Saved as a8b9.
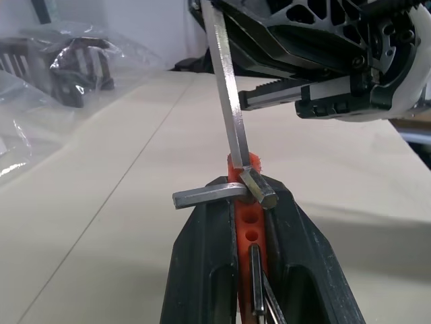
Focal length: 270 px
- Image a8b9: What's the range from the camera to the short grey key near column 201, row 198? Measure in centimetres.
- Roughly 7.2 centimeters.
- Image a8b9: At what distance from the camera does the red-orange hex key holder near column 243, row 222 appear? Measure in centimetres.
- The red-orange hex key holder near column 243, row 222 sits about 7.2 centimeters away.
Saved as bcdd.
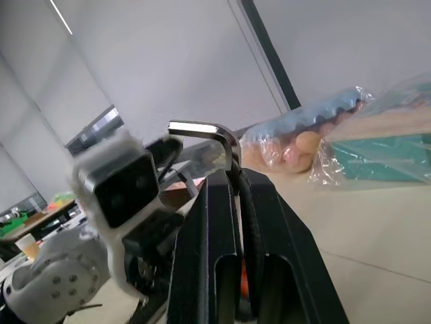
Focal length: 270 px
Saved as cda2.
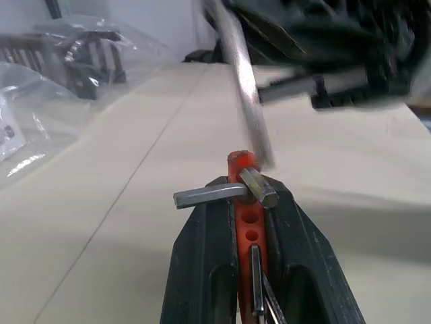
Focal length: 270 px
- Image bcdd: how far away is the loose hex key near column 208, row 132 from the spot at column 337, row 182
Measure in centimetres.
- Best guess: 35.3 centimeters.
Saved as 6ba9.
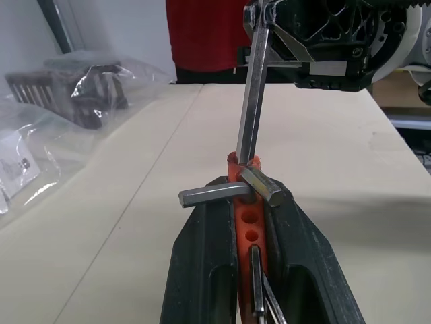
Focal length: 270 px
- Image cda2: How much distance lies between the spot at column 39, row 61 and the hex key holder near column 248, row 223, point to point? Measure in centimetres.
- I'd say 50.8 centimeters.
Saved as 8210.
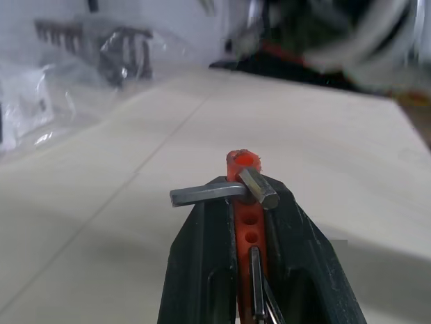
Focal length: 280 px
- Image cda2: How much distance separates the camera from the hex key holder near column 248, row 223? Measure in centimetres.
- Maybe 7.2 centimeters.
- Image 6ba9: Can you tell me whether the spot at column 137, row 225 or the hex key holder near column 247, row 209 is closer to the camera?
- the hex key holder near column 247, row 209
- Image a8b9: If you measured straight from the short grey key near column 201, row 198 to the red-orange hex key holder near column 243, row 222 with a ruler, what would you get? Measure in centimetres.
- Roughly 1.3 centimeters in a straight line.
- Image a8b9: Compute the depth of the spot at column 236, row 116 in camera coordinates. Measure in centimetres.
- It's roughly 7.5 centimeters from the lens.
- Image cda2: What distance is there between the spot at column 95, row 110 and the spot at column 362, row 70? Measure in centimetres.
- That's roughly 42.4 centimeters.
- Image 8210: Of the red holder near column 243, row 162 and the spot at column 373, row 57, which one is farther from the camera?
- My answer is the spot at column 373, row 57.
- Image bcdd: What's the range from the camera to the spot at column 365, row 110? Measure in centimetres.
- Depth: 44.5 centimeters.
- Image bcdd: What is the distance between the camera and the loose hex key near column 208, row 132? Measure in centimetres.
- It's 11.0 centimeters away.
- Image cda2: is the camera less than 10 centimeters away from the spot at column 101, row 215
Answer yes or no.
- No
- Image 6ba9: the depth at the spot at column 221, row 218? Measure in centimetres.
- Looks like 6.9 centimeters.
